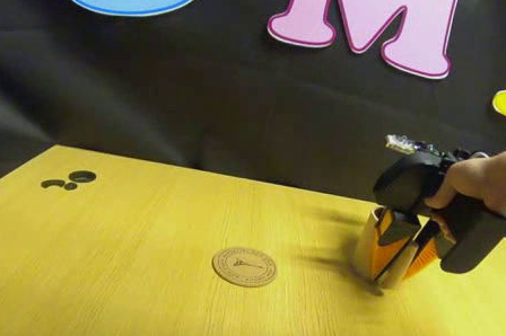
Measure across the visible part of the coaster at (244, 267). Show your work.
Real size ≈ 9.0 cm
Opposite edges: (212, 267), (277, 267)
Apparent size = 277 - 212 = 65 px
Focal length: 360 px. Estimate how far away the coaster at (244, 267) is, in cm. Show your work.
Depth = focal length · real size / apparent size = 360 · 9.0 / 65 = 49.8 cm
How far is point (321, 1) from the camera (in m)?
0.518
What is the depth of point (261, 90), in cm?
62.4
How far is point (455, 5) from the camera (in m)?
0.488
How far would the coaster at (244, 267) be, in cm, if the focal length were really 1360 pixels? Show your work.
Depth = focal length · real size / apparent size = 1360 · 9.0 / 65 = 188.3 cm
